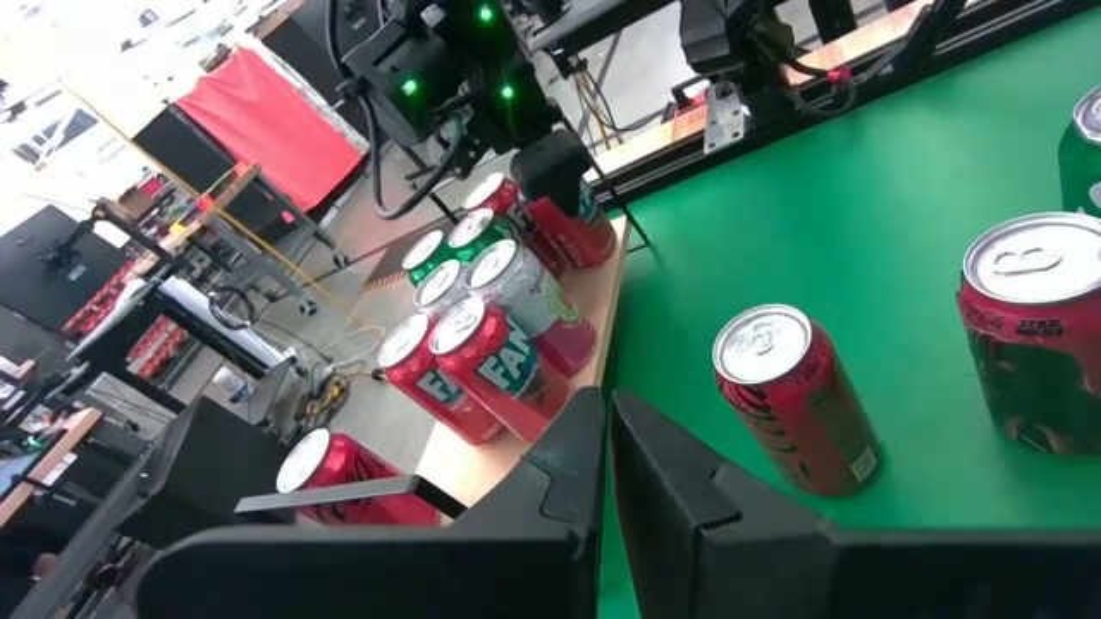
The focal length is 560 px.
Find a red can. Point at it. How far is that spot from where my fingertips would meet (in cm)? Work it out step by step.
Where the fingertips would meet: pixel (606, 411), depth ≈ 11.0 cm
Red can: pixel (484, 349), depth ≈ 39.9 cm
Forward = object depth - fingertip depth = 39.9 - 11.0 = 28.9 cm
Right of the fingertips ≈ -6.1 cm
Down from the fingertips ≈ 0.6 cm
Straight-line distance = √(forward² + right² + down²) = √(28.9² + (-6.1)² + 0.6²) = 29.5 cm
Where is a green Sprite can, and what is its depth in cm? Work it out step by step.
Position in the image: (484, 229)
Opposite edges: (449, 248), (502, 218)
Size in the image = √((502 - 449)² + (248 - 218)²) = 61 px
Physical size ≈ 5.7 cm
Distance from the camera = focal length × physical size / size in the image = 560 × 5.7 / 61 = 52.3 cm
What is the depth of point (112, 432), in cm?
236.8
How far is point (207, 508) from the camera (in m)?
2.041
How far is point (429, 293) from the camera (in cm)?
49.2
